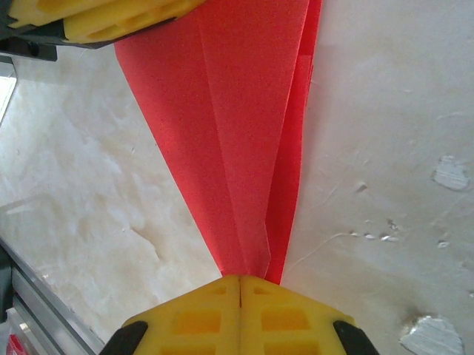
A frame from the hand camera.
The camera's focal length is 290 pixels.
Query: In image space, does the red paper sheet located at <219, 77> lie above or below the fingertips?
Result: above
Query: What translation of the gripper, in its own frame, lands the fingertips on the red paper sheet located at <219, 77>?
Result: left: 0.6 centimeters, then up: 6.1 centimeters, then forward: 3.5 centimeters
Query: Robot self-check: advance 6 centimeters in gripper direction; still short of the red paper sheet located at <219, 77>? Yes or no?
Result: no
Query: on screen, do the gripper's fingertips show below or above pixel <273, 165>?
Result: below
